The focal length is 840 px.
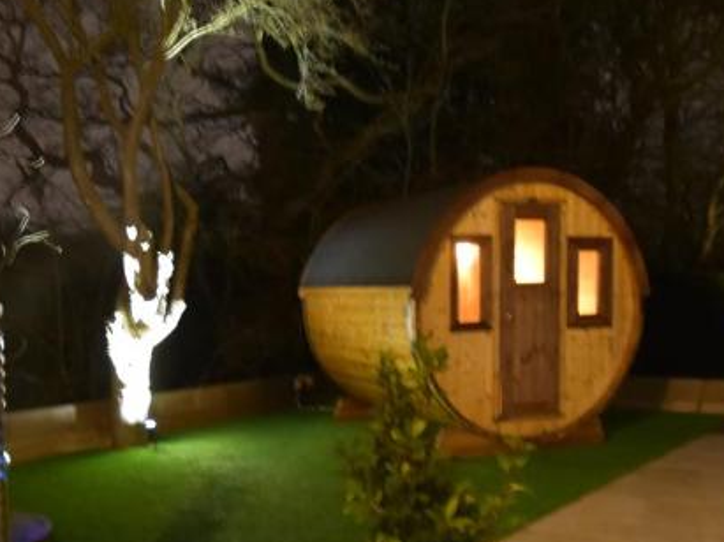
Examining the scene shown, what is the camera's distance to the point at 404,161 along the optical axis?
14002 millimetres

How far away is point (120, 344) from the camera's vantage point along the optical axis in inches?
322

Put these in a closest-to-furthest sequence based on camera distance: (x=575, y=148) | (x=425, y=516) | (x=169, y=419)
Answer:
(x=425, y=516)
(x=169, y=419)
(x=575, y=148)

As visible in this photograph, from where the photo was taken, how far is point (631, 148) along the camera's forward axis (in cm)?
1558

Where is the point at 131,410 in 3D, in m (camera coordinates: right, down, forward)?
(-2.41, 1.46, 8.39)

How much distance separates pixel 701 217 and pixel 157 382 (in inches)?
411

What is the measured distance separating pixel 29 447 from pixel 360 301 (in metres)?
3.61

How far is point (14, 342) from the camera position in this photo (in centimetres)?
922

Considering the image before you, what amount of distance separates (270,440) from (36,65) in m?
5.19

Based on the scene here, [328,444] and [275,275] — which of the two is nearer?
[328,444]

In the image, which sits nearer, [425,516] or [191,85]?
[425,516]

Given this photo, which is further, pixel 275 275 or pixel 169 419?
pixel 275 275

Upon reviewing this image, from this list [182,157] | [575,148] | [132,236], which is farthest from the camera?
[575,148]

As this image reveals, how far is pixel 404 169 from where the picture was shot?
13.8 m

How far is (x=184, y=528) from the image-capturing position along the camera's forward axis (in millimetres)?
5588

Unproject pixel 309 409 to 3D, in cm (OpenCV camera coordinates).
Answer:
(-75, 187, 1111)

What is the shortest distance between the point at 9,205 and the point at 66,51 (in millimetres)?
2436

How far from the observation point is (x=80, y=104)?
9962 millimetres

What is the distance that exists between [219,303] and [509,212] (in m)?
5.10

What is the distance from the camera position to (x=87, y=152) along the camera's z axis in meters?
10.0

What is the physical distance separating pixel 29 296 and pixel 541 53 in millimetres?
9585

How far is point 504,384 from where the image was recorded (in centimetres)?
834

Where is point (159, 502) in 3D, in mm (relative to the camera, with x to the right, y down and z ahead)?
(-1587, 1805, 6255)
